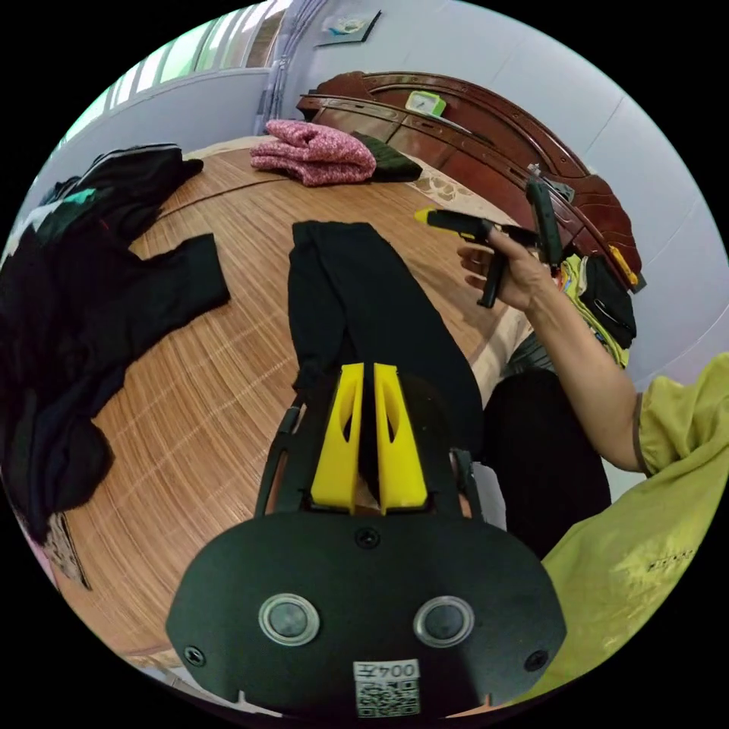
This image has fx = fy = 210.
Compare the point at (186, 392) with the point at (206, 511): which one is closer to the camera?
A: the point at (186, 392)
B: the point at (206, 511)
B
I want to know how far the point at (422, 560) is from the camera.
A: 7 cm
B: 2 cm
C: 4 cm
D: 11 cm
C
Does the point at (302, 347) sit beyond the 43 cm mark from the camera?
A: Yes
B: No
B
